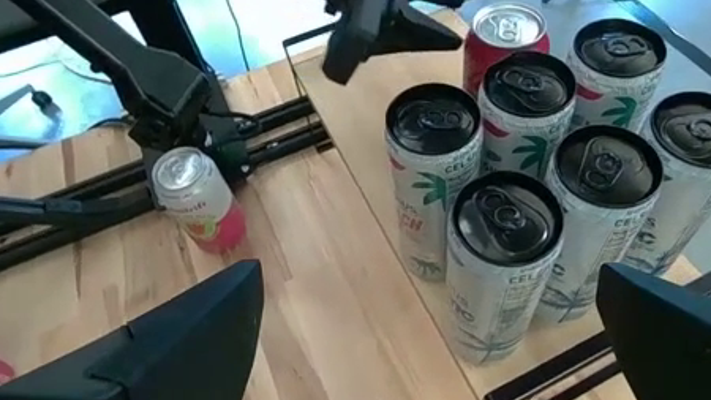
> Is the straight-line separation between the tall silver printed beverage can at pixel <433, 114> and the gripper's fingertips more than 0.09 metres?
Yes
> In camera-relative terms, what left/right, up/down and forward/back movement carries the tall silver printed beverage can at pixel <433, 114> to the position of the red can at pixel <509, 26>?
0.064 metres right, 0.081 metres up, 0.090 metres forward
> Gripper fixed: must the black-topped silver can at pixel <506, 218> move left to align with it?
Yes
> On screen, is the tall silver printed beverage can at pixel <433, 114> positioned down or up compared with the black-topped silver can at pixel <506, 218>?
Up
